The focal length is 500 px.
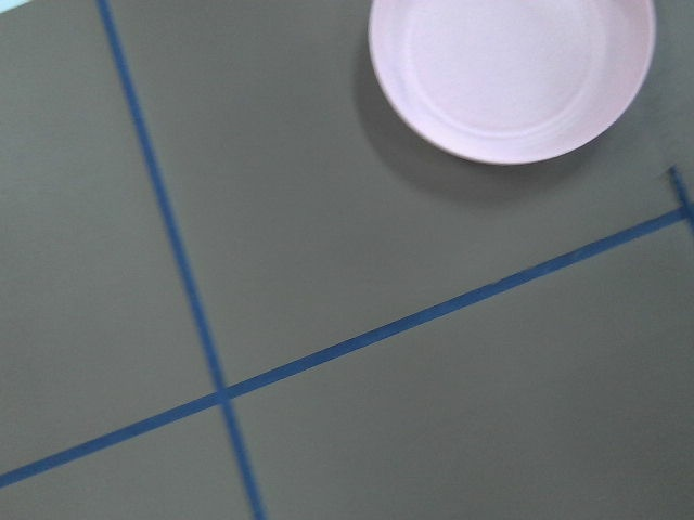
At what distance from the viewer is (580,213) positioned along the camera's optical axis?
1.385ft

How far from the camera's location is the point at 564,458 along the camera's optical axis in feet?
1.31

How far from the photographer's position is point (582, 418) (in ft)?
1.32

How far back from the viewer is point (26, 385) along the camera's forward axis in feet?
1.36

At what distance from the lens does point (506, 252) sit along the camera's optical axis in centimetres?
42.1

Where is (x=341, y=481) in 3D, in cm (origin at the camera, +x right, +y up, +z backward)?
(-0.5, -17.6, -40.2)

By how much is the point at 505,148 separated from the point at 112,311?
13.88 inches

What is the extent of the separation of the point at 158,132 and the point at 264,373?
0.747ft

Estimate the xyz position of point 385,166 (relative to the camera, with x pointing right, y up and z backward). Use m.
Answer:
(0.033, 0.082, -0.432)

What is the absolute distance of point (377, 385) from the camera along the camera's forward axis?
0.41 meters

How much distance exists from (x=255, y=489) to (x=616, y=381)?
0.994ft

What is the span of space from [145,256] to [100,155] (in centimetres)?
9.9

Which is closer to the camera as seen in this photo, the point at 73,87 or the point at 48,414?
the point at 48,414

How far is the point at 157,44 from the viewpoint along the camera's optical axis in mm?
448

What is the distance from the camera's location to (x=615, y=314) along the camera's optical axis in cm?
41.2

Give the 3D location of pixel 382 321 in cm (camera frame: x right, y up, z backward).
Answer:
(2.9, -4.9, -41.6)

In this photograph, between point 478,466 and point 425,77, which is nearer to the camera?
point 478,466

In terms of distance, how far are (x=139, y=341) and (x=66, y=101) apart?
0.735 ft

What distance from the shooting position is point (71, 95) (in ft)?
1.46

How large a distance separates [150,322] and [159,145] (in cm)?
15.3
